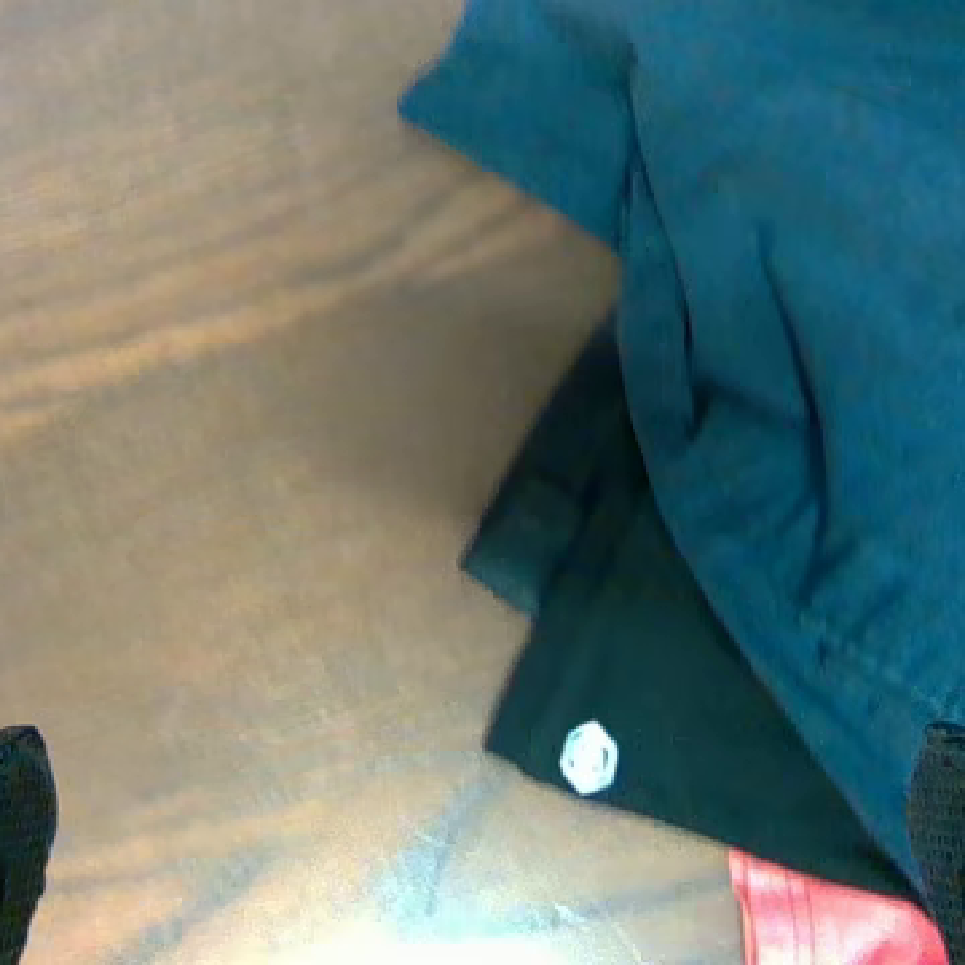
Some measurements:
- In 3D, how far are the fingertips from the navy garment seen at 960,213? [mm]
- 276 mm, roughly.
